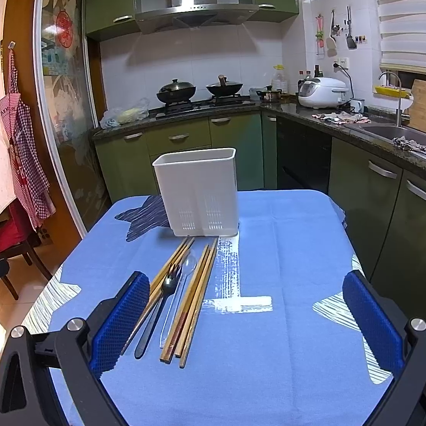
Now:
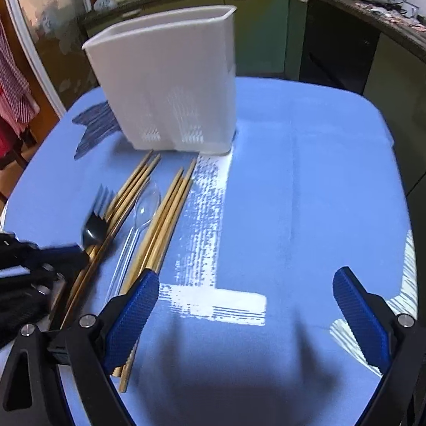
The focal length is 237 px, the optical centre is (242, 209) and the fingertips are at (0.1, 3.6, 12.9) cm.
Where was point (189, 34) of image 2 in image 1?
[216, 166]
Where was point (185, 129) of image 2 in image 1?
[211, 221]
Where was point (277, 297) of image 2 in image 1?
[278, 296]
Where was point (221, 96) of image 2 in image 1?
[233, 201]
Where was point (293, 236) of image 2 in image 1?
[282, 268]
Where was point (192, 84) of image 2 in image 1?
[218, 193]
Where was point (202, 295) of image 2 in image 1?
[233, 301]
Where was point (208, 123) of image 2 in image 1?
[226, 217]
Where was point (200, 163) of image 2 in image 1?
[220, 241]
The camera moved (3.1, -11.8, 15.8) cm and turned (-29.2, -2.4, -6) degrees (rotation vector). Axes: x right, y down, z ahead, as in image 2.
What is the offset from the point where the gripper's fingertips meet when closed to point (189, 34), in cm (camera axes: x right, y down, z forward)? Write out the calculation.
Match in image 1: (216, 166)
Lens distortion: too large to triangulate
Depth by eye ≈ 14.1 cm
Right of the camera ≈ -4.1 cm
Down from the camera ≈ -13.4 cm
From the fingertips = (right, down, depth) − fingertips = (-4.1, -13.4, 14.1) − (0.1, 3.6, 12.9) = (-4.2, -17.0, 1.2) cm
Between the fingers? no
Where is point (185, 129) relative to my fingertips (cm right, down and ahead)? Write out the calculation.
Match in image 1: (211, 221)
Lens distortion: too large to triangulate
Depth by eye ≈ 24.1 cm
Right of the camera ≈ -6.2 cm
Down from the camera ≈ -8.7 cm
From the fingertips = (right, down, depth) − fingertips = (-6.2, -8.7, 24.1) − (0.1, 3.6, 12.9) = (-6.3, -12.3, 11.2) cm
Between the fingers? no
